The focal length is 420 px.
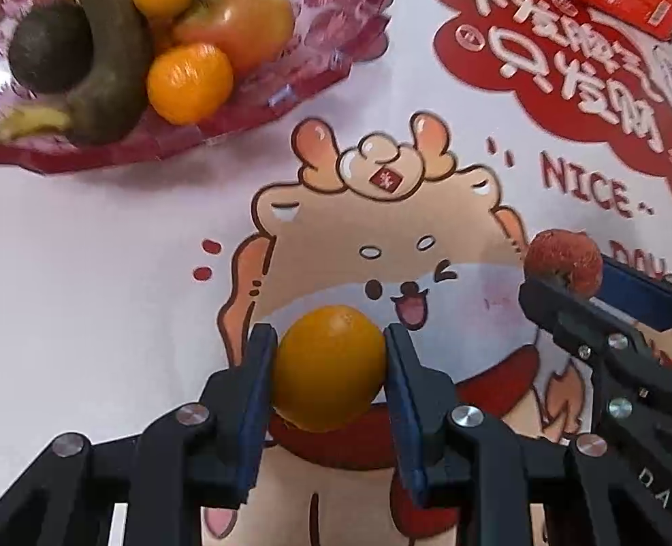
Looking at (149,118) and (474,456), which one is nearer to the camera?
(474,456)

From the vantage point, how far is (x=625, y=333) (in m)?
0.11

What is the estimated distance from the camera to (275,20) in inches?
7.30

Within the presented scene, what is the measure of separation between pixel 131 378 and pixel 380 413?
0.380 feet

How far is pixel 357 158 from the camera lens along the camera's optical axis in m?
0.23

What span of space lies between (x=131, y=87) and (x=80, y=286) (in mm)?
100

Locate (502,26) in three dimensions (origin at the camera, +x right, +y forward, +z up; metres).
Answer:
(0.156, 0.314, 0.221)

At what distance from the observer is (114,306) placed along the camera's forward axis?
0.18 meters

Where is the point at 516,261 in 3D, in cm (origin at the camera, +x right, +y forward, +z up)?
(10.6, 23.0, 0.5)

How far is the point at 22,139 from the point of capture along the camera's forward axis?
11.3 cm

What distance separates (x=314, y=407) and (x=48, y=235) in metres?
0.17

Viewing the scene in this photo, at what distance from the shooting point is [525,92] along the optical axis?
11.21 inches

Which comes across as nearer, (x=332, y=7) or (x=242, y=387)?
(x=242, y=387)

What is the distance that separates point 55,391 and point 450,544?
0.20m

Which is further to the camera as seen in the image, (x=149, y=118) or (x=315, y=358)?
(x=149, y=118)

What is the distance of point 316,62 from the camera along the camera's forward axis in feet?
0.58

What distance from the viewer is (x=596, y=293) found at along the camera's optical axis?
143 mm
